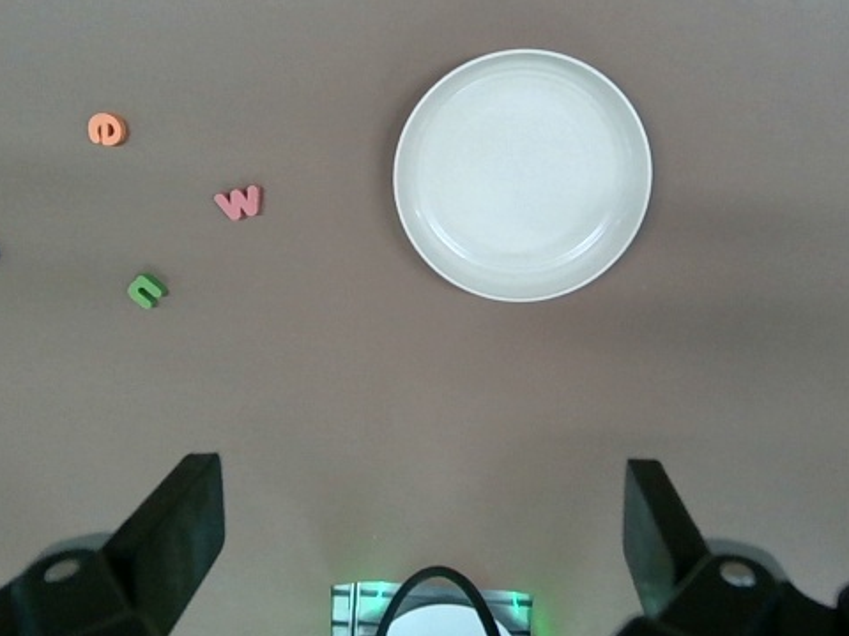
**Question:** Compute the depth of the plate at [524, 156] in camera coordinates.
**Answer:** ~53.9 centimetres

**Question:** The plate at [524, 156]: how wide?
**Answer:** ~19.8 centimetres

